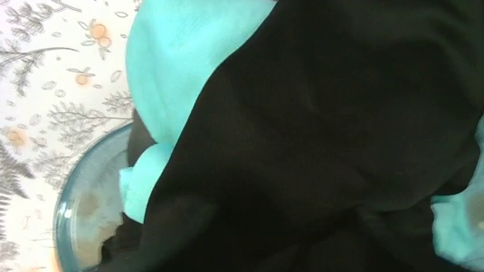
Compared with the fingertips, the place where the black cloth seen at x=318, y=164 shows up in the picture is higher.
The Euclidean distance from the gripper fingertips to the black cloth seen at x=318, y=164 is 25 millimetres.
